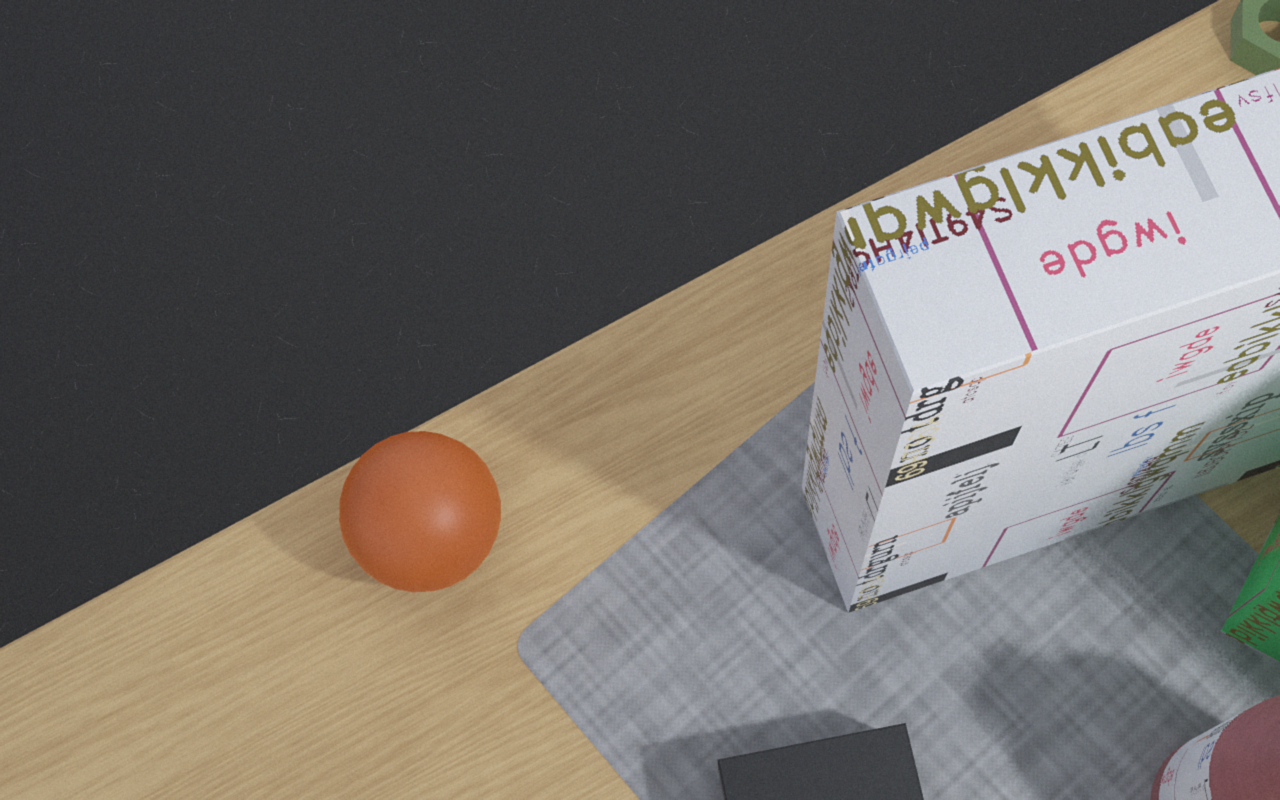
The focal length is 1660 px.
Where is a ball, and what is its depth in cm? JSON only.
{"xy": [419, 511], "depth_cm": 65.4}
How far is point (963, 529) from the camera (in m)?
0.616
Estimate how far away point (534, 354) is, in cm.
159.6
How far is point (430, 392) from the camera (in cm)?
158.9
